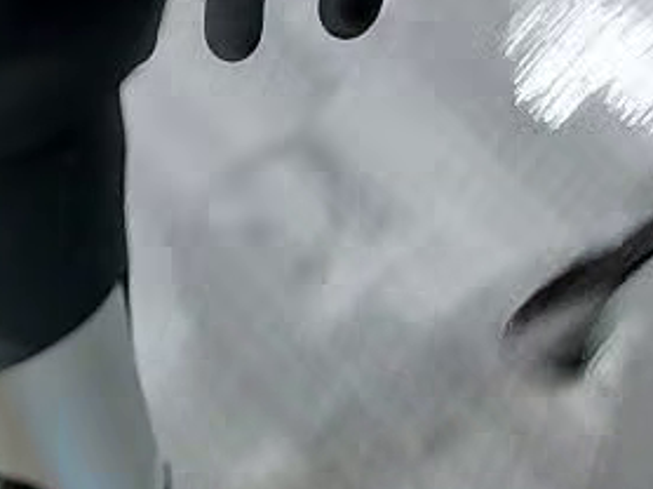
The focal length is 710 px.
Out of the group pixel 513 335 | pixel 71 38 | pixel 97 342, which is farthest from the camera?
pixel 513 335

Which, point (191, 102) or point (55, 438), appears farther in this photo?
point (191, 102)

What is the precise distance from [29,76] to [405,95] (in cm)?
49.7

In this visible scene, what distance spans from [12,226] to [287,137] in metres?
0.48

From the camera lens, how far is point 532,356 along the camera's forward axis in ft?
1.73

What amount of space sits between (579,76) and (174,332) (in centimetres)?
35.4

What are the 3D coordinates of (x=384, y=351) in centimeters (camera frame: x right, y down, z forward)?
(3.7, 7.5, 53.8)

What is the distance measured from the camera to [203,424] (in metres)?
0.56

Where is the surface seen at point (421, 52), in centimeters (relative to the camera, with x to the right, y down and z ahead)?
(6.9, -14.3, 53.8)

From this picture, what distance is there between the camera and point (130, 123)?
1.817 feet

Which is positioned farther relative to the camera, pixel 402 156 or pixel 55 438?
pixel 402 156

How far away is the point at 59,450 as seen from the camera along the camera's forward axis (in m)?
0.08

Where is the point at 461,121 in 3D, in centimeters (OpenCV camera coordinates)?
(9.5, -9.1, 53.4)

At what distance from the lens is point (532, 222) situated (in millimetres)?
533

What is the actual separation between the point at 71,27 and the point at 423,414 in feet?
1.67

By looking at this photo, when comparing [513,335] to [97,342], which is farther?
[513,335]

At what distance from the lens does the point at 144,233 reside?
1.836ft

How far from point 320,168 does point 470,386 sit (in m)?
0.18

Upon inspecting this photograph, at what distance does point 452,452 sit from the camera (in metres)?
0.54

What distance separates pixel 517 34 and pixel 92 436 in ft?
1.70

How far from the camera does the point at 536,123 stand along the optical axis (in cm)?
53.8

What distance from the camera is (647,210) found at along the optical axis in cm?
53.6

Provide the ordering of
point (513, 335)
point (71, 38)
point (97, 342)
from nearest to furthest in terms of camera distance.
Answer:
1. point (71, 38)
2. point (97, 342)
3. point (513, 335)
